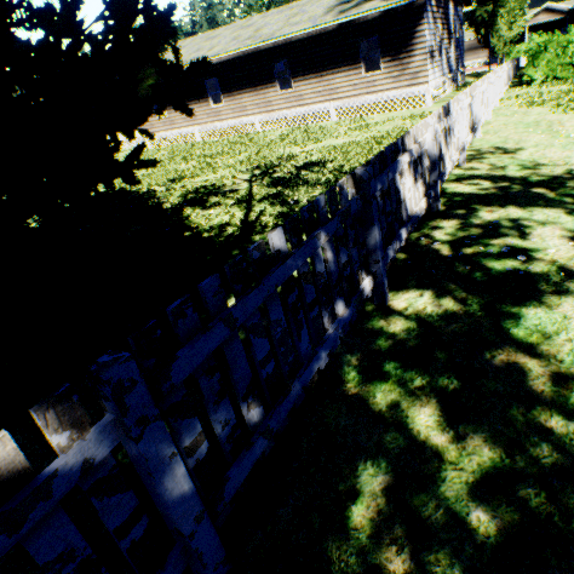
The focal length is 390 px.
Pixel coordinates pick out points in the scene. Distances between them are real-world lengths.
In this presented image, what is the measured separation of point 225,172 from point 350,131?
569 cm

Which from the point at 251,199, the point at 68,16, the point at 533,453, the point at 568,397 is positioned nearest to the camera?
the point at 68,16

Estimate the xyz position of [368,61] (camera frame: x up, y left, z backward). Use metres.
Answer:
(16.35, -5.90, -26.30)

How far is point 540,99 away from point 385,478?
48.6ft

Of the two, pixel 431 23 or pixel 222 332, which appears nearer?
pixel 222 332

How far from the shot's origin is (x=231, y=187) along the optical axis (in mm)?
10905

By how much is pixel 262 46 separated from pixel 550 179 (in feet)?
61.0

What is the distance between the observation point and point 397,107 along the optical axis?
19.7 meters

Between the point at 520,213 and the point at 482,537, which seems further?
the point at 520,213

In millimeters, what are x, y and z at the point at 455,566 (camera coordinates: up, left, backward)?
(-1334, -819, -1947)

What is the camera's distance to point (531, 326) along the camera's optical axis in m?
3.20

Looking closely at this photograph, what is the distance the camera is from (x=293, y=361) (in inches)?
106

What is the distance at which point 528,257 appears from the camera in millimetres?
4113

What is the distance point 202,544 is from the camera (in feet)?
6.41

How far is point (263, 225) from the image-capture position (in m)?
6.89

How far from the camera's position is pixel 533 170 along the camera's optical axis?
651cm

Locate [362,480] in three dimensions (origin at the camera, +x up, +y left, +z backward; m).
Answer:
(-1.16, -0.47, -2.44)

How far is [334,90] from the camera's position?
62.2ft

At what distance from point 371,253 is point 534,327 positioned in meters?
1.53

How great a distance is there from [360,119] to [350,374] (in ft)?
57.9

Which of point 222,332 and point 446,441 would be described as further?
point 446,441

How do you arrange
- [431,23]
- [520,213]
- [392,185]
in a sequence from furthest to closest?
1. [431,23]
2. [520,213]
3. [392,185]

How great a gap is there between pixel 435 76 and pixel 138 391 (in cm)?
2061
